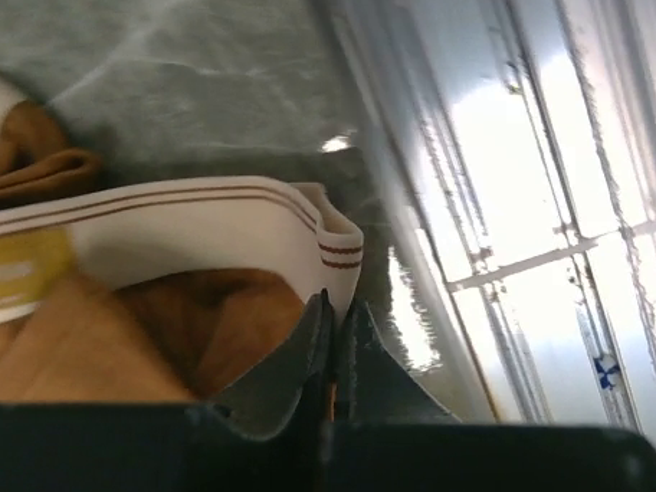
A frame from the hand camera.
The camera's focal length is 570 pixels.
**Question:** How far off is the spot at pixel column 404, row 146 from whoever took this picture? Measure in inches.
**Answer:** 7.3 inches

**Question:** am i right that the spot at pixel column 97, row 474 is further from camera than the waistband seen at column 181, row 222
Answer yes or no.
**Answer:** no

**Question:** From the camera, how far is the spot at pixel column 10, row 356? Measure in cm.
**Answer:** 19.4 centimeters

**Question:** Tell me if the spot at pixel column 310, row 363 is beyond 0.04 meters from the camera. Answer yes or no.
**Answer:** yes

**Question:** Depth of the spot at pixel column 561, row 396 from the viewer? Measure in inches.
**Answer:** 8.1 inches

